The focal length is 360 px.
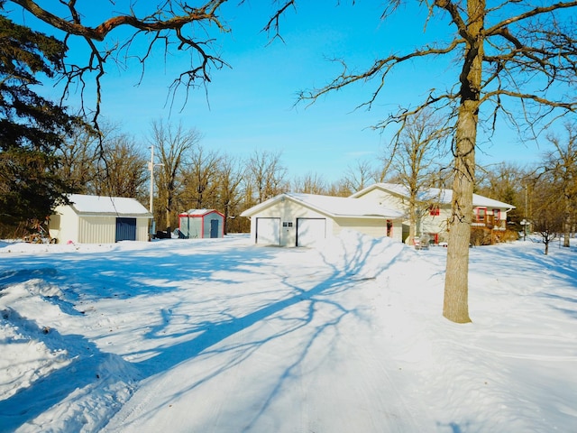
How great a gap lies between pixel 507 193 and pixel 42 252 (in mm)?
46018

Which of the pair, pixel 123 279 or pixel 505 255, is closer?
pixel 123 279

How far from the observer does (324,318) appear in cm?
731

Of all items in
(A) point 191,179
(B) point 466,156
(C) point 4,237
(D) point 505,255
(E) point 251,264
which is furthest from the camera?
(A) point 191,179

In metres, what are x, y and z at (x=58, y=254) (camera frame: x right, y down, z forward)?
(-11.32, 1.88, 17.78)

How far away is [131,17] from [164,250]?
1870cm

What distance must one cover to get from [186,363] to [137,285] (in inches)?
243

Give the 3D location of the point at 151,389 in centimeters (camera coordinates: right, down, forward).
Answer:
(-157, 199, 416)

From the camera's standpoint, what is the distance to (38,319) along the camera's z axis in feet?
21.5

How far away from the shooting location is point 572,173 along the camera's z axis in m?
12.2

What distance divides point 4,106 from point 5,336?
675 cm

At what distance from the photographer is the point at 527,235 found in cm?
4344

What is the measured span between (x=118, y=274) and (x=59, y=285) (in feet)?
7.67

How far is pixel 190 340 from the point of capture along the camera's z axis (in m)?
5.84

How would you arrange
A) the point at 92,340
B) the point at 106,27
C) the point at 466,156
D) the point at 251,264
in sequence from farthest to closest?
the point at 251,264
the point at 466,156
the point at 92,340
the point at 106,27

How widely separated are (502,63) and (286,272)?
9161 mm

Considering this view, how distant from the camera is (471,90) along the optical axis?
22.5ft

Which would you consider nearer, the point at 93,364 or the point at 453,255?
the point at 93,364

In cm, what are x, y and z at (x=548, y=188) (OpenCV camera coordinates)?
(1367, -144, 1902)

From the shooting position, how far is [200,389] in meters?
4.14

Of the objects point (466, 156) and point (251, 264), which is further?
point (251, 264)

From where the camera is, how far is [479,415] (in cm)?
355

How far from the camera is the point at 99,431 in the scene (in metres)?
3.28
